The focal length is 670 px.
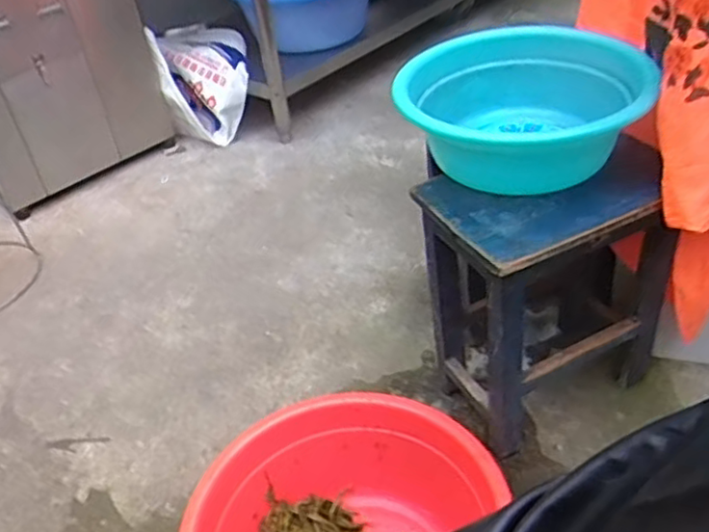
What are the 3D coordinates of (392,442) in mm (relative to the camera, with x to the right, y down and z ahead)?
(56, 259, 974)

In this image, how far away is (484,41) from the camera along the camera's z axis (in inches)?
39.60

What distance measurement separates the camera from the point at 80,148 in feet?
6.012

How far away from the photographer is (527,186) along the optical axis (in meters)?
0.875

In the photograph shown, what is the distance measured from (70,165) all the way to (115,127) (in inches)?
6.58

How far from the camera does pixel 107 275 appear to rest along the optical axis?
1550 millimetres

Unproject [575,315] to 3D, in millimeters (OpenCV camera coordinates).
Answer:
(413, 93, 1242)

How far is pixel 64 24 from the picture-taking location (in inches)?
67.03

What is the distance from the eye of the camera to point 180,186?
1.861 meters

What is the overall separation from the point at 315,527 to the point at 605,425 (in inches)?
19.90

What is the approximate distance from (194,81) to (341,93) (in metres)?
0.480

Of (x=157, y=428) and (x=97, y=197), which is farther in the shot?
(x=97, y=197)

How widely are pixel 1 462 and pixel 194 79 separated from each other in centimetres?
127.5

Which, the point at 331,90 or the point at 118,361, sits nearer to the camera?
the point at 118,361

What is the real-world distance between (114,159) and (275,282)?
2.530 feet

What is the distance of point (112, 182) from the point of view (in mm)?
1896

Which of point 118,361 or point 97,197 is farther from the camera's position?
point 97,197

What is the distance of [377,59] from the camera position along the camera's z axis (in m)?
2.208

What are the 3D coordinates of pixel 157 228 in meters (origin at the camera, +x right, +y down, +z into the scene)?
(-0.499, -0.094, 1.685)

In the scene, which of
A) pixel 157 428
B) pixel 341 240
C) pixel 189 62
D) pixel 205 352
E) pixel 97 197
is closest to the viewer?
pixel 157 428

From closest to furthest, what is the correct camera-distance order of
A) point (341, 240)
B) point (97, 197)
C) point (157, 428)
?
1. point (157, 428)
2. point (341, 240)
3. point (97, 197)

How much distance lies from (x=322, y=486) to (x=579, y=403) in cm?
45.1

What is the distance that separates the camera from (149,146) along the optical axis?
6.503ft
